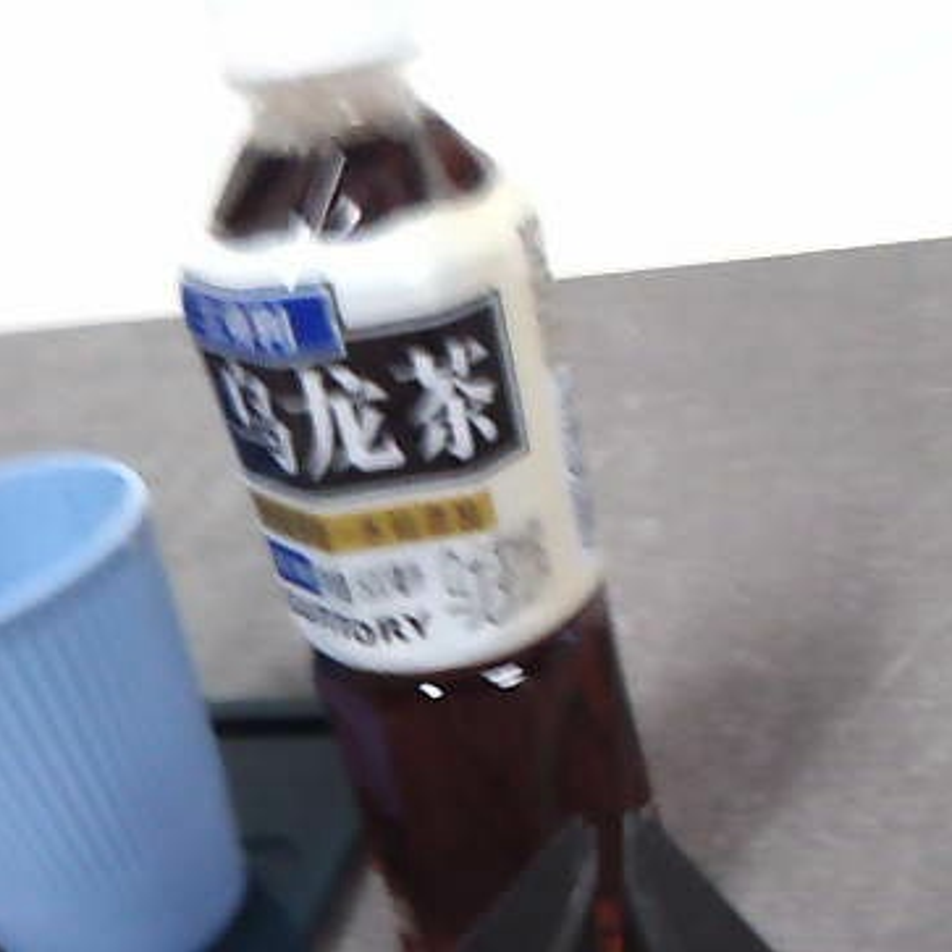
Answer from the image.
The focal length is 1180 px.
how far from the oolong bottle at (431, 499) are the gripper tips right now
85 millimetres
